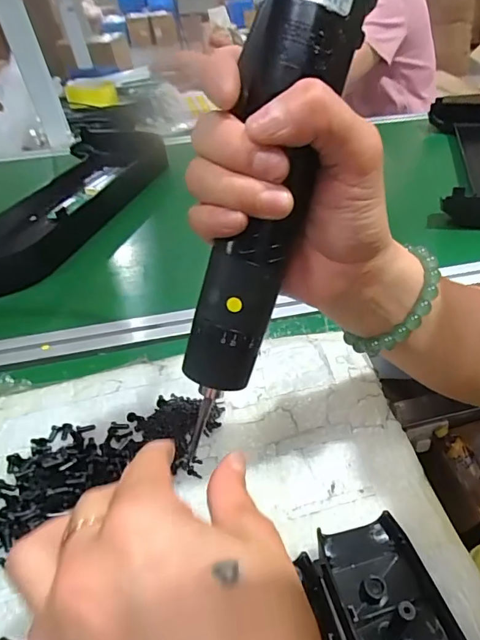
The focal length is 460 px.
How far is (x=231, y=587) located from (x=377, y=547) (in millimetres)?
143

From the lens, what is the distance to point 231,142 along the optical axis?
0.606ft

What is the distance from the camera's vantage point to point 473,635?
199mm

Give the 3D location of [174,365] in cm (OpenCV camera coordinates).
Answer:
(-5.0, 4.2, 40.5)

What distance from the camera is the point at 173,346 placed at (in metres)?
0.439

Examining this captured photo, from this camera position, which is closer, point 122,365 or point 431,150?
point 122,365

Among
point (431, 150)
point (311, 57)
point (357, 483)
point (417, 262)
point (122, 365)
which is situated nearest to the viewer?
point (311, 57)

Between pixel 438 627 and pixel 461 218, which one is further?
pixel 461 218

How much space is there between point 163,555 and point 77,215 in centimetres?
54.9

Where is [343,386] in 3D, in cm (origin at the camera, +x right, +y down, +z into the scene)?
(8.5, 5.4, 35.1)

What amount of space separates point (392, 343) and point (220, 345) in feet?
0.332

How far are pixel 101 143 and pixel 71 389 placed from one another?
65.1 centimetres

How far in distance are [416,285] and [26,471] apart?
278 mm

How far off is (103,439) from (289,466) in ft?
0.445

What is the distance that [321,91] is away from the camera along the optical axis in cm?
17.0

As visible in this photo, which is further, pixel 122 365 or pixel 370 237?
pixel 122 365

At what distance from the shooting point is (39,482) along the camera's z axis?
1.039ft

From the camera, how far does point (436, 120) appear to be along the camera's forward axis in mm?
869

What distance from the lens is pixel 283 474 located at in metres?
0.298

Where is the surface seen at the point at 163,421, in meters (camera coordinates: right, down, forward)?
(-0.051, 0.076, 0.345)

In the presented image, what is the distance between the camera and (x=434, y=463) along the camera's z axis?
1025mm

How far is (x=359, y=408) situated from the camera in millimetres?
331

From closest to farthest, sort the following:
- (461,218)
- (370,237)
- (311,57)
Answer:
(311,57)
(370,237)
(461,218)
